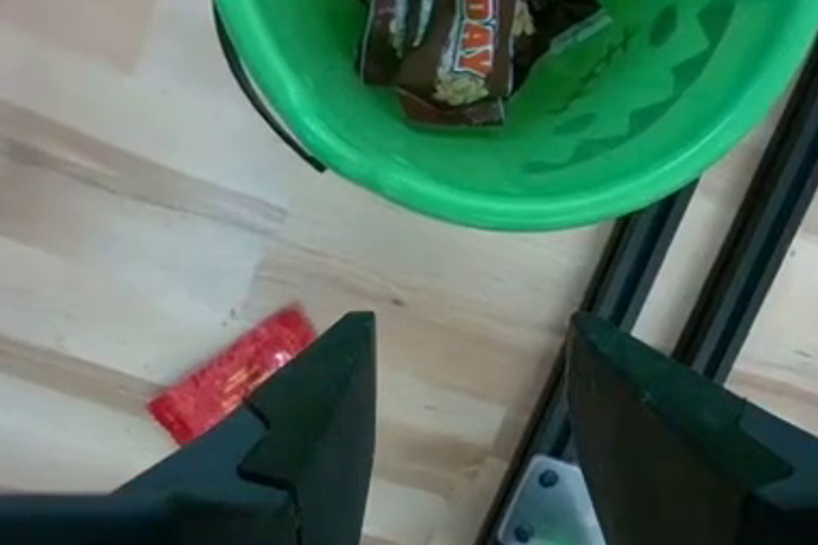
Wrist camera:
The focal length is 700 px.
[request] Because of the red packet at 194,406, which side of the frame is the risky lane, left or right?
[reply] Left.
[request] If this photo were mirrored left to right, would the red packet at 194,406 end up on the left half?
[reply] No.
